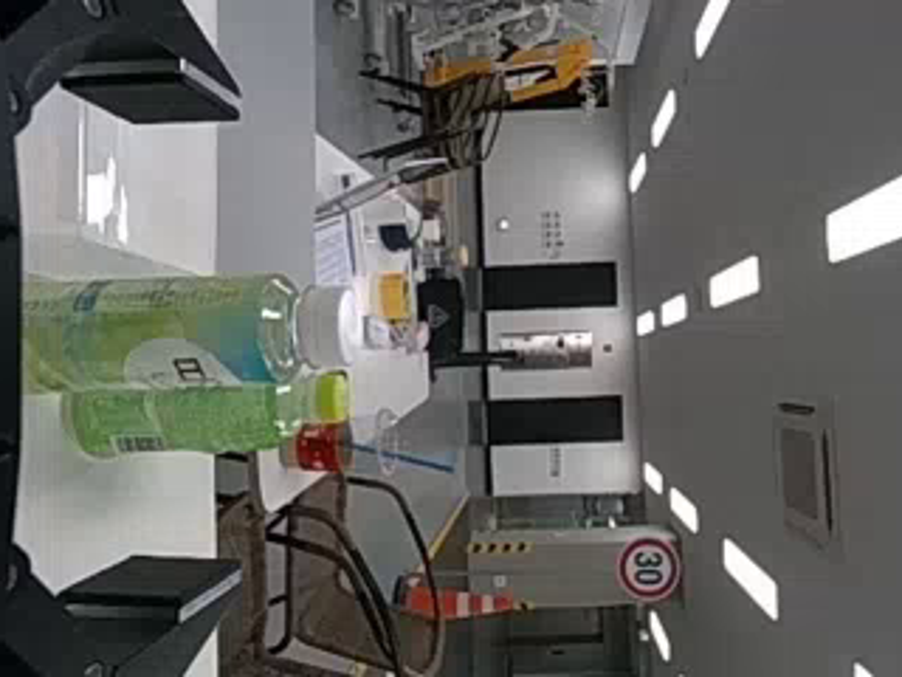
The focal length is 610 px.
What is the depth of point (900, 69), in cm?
278.2
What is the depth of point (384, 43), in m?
4.277
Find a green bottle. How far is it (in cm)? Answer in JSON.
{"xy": [215, 418], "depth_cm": 34.9}
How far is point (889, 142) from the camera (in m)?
2.876
